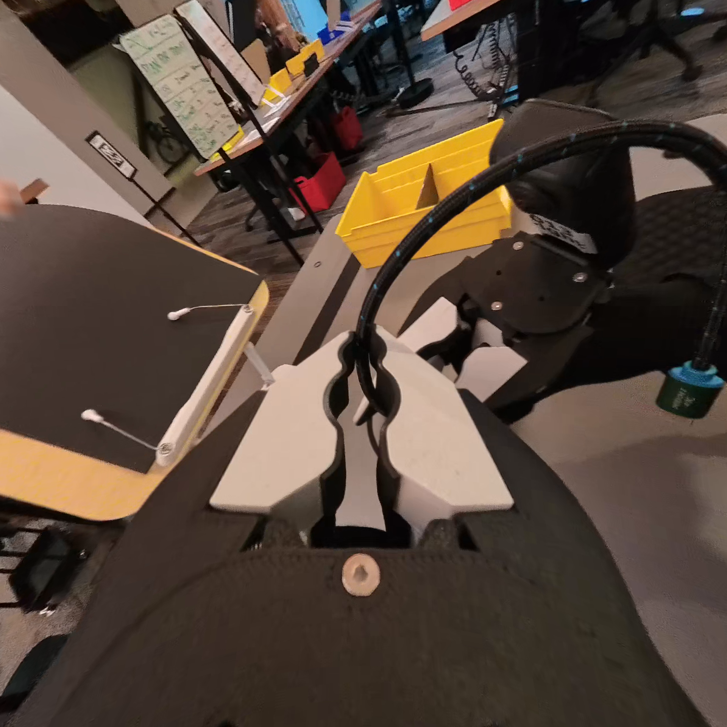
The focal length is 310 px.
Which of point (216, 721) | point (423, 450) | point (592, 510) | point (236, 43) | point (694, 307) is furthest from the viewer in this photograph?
point (236, 43)

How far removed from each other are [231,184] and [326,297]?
9.179 ft

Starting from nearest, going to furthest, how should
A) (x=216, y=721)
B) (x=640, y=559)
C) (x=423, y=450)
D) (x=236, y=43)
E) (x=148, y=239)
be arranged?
(x=216, y=721), (x=423, y=450), (x=640, y=559), (x=148, y=239), (x=236, y=43)

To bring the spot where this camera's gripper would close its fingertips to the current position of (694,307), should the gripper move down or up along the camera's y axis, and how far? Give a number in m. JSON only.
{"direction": "up", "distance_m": 0.019}

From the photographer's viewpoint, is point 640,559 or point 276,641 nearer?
point 276,641

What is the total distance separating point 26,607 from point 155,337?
196.0 cm

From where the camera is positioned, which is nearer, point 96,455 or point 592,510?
point 592,510

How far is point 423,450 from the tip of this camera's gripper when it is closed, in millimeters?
86

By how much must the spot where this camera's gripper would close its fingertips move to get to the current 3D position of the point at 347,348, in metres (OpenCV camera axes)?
(-0.006, 0.010, -0.034)

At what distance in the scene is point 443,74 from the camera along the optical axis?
320.0 centimetres

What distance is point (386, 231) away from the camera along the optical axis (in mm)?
544

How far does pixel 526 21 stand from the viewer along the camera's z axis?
46.69 inches

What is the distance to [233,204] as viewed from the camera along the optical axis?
405.9 cm

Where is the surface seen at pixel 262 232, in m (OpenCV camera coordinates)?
(-0.994, -1.288, 3.004)

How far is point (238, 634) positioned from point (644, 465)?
368 millimetres

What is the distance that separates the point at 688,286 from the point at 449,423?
0.221m

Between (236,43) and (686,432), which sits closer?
(686,432)

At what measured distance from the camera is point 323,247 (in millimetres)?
788

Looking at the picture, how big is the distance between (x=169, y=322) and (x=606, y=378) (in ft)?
1.477

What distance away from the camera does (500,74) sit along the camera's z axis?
2.424 metres

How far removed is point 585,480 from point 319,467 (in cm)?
32.8

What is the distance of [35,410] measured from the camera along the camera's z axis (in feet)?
1.015

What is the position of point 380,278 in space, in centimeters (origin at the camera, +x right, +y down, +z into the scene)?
(0.6, -3.2, 11.5)

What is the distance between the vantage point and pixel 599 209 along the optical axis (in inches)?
4.81

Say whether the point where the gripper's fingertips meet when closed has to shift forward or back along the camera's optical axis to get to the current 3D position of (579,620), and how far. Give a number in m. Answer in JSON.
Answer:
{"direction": "back", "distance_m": 0.107}

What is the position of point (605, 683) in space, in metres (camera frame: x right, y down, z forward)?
(0.031, 0.041, 0.039)

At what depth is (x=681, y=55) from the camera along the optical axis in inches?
59.06
